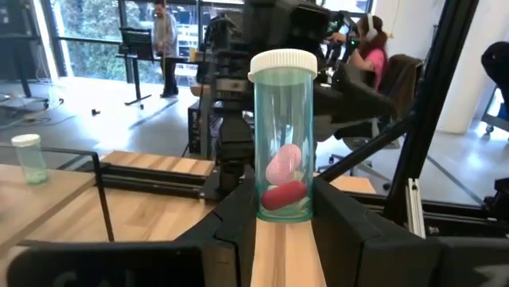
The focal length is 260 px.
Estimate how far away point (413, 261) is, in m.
0.042
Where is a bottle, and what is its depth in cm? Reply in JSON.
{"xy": [281, 75], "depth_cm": 9.5}
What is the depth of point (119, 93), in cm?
423.0
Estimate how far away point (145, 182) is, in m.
0.605
